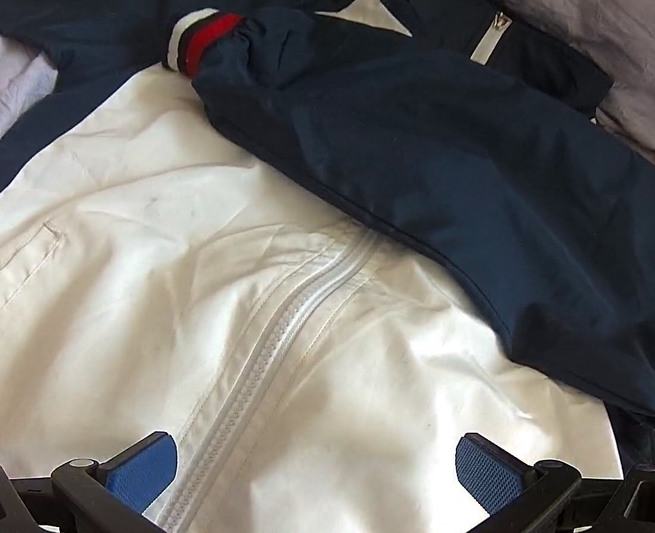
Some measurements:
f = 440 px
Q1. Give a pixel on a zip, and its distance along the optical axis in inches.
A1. 273,338, 7 inches

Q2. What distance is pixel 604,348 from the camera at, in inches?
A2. Its depth is about 8 inches.

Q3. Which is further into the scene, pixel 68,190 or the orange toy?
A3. No orange toy in view, so I can't say.

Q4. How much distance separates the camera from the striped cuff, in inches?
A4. Depth: 10 inches.

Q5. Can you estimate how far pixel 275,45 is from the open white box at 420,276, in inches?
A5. The camera can't see the open white box from here.

